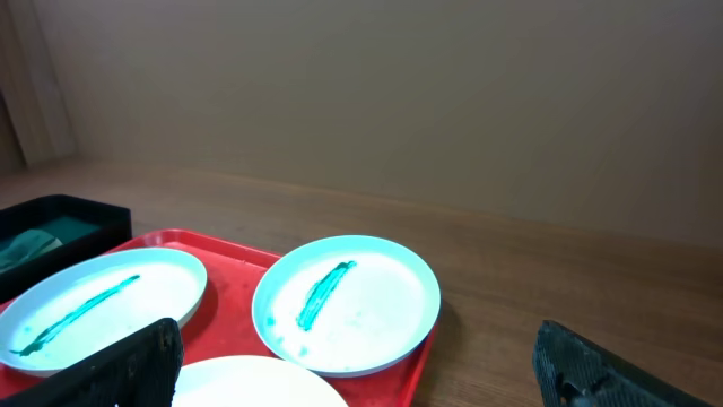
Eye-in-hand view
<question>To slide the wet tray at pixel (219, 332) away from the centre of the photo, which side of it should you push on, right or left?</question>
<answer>right</answer>
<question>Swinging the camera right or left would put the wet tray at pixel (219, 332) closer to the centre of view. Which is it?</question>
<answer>left</answer>
